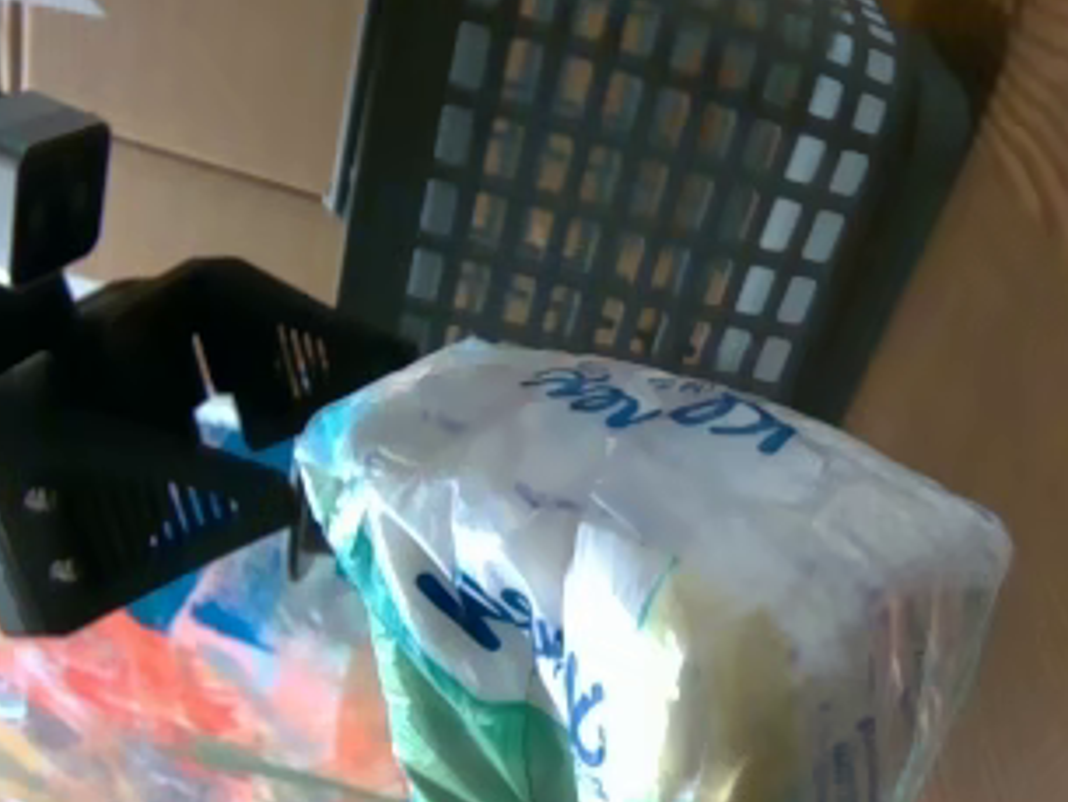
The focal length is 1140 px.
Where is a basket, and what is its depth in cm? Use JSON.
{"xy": [628, 145], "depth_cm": 52.7}
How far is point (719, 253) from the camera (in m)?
0.564
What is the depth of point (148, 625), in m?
1.155
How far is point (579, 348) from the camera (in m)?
0.589
